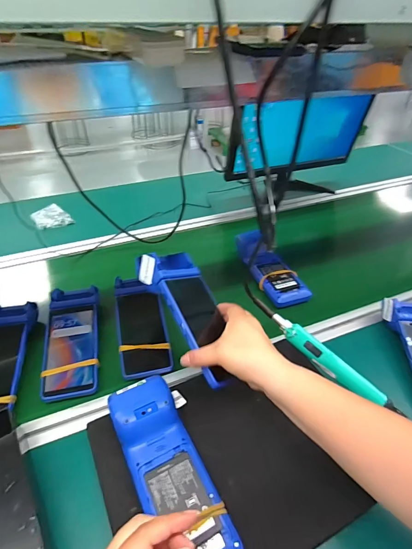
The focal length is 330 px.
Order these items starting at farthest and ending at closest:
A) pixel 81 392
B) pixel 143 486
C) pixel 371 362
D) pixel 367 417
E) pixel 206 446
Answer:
pixel 371 362 > pixel 81 392 > pixel 206 446 > pixel 143 486 > pixel 367 417

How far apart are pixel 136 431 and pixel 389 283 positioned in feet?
4.657

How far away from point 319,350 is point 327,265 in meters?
1.159

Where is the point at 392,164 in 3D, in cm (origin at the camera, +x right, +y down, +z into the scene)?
(75.2, -44.5, 134.4)

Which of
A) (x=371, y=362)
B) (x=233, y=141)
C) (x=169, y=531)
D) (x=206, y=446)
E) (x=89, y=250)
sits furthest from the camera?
(x=233, y=141)

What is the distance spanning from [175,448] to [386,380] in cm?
36.5

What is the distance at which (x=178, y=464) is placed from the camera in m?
0.405

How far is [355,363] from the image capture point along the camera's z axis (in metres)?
0.604

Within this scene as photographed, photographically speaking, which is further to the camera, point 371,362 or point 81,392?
point 371,362

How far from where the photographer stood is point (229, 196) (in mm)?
971

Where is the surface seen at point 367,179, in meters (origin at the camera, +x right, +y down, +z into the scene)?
(0.697, -0.408, 1.433)

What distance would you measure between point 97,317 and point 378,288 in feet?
4.396

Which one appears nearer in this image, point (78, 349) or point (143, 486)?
point (143, 486)

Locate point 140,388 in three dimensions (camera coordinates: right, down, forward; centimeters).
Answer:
(-8.9, 15.3, 44.9)

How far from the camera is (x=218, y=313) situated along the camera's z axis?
50.3 cm

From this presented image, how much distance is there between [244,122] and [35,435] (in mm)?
782

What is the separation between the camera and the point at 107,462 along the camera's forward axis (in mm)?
424

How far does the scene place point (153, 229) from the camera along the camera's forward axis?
810mm

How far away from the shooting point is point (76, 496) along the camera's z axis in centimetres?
41.4

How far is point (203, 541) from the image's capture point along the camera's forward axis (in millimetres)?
352

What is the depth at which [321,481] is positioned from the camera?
41.3 cm

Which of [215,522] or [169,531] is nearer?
[169,531]
